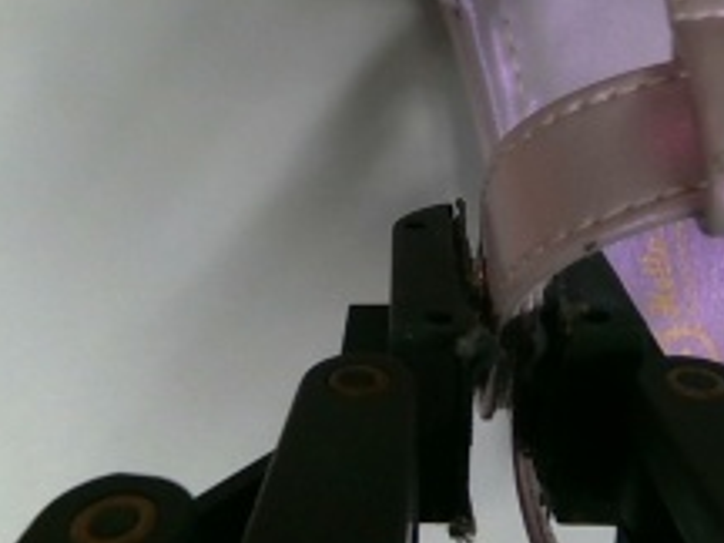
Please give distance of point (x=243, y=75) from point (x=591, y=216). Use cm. 8.4
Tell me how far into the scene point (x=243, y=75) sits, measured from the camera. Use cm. 13.5
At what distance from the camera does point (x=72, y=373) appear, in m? 0.160
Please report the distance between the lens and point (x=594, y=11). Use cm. 10.5
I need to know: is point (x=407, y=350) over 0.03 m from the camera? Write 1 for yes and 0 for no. 1
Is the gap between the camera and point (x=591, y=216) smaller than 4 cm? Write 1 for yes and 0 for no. 0
